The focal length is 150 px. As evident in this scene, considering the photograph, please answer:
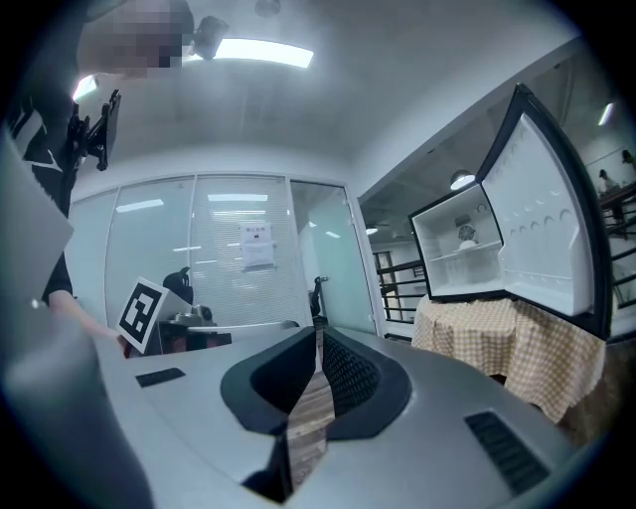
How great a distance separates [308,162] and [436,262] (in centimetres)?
203.7

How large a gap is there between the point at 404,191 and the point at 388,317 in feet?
10.096

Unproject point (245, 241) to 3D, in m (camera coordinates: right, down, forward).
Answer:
(-0.734, -0.140, 1.432)

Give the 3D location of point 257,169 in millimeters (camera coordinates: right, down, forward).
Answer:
(-748, -1054, 1638)

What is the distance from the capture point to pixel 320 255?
2.198m

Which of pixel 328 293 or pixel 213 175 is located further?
pixel 328 293

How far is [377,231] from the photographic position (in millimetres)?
4308

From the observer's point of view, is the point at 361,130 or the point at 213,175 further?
the point at 361,130

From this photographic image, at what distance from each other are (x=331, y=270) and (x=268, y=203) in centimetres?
128.1

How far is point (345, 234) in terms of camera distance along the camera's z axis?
213.9 cm

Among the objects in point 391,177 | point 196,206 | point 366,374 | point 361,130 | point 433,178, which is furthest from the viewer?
point 433,178

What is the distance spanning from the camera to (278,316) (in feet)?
4.566

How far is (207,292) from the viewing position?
1.180 meters

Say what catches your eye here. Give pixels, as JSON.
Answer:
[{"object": "plate", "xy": [467, 245]}]

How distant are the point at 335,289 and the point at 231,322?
1.450 meters

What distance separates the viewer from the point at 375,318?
182.2 centimetres

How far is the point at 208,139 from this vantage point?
56.50 inches

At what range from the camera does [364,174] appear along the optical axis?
2.065 metres
